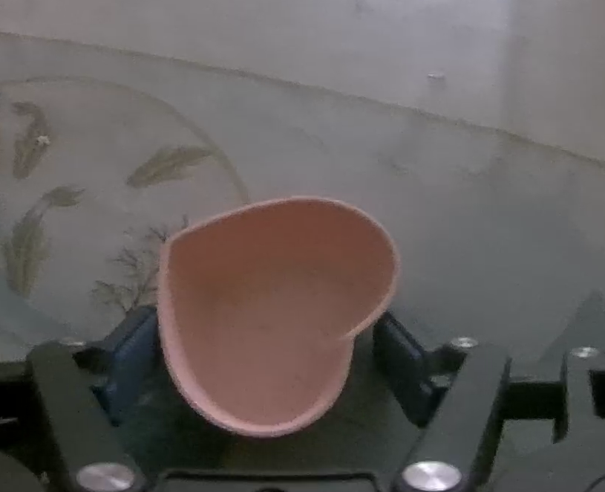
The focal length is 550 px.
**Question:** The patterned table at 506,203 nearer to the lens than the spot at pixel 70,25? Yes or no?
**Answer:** Yes

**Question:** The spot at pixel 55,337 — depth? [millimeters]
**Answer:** 174 millimeters

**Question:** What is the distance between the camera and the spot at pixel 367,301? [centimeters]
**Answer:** 14.1 centimeters

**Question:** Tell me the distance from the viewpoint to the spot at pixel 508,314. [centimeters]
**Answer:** 17.5 centimeters

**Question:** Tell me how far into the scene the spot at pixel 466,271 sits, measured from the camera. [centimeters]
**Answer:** 18.4 centimeters

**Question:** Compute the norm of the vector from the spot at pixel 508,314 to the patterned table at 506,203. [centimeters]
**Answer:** 4.6 centimeters

